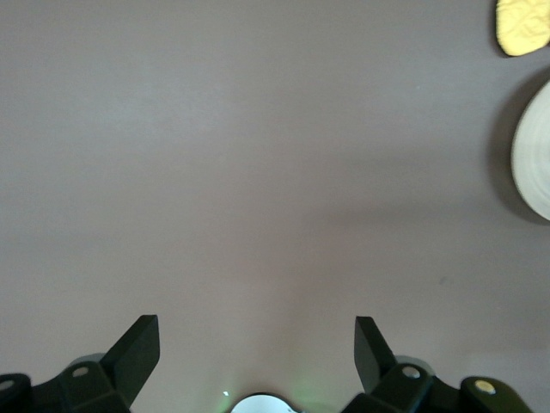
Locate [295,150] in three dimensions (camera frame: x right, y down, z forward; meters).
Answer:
(0.031, -0.108, 0.602)

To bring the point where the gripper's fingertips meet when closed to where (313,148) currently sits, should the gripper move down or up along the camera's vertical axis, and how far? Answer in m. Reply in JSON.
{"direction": "up", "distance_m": 0.174}

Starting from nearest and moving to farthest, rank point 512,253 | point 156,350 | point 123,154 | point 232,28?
point 156,350, point 232,28, point 123,154, point 512,253

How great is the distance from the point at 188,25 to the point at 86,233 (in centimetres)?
42.6

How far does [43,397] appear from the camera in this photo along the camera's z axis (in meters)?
0.102

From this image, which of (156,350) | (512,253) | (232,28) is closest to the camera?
(156,350)

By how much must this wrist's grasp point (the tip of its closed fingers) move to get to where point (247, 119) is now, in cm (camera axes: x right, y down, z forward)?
(-4.2, -22.3, 42.5)

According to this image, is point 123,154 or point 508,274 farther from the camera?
point 508,274

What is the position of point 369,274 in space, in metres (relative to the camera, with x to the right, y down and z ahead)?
(0.182, 0.129, 0.663)

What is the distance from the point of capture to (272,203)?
2.054 feet

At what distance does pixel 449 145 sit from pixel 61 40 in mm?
703

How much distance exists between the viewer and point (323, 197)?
625 millimetres

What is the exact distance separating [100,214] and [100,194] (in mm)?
40

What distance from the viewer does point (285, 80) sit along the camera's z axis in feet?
1.884

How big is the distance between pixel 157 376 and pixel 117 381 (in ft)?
2.296

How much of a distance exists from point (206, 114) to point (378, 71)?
1.012 feet

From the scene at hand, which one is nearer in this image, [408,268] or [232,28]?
[232,28]

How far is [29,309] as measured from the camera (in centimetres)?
67.5

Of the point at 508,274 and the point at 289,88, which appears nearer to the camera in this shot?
the point at 289,88

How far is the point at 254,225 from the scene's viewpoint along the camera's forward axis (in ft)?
2.088

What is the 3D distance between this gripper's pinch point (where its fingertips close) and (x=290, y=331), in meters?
0.561

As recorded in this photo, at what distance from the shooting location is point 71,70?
57.1cm

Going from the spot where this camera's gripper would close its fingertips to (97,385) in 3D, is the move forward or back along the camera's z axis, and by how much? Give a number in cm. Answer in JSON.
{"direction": "back", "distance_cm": 6.3}

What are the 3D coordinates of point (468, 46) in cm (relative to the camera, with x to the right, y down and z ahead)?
(32.9, -28.1, 56.8)

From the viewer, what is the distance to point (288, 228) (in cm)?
63.8

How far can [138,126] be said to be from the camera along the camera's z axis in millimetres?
593

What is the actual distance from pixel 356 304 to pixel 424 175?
0.286 metres
